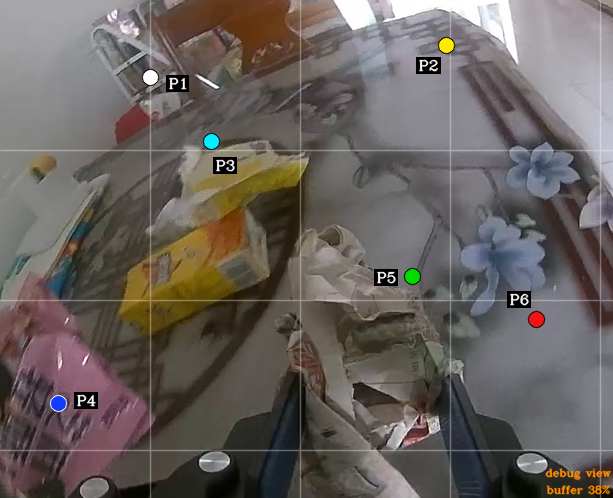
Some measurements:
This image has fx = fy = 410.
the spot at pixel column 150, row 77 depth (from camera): 109.6 cm
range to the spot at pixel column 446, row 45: 46.6 cm
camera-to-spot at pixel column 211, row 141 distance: 54.7 cm
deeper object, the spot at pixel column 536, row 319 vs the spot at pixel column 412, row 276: the spot at pixel column 412, row 276
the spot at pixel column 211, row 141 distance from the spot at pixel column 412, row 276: 39.5 cm
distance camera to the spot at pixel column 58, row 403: 16.2 cm
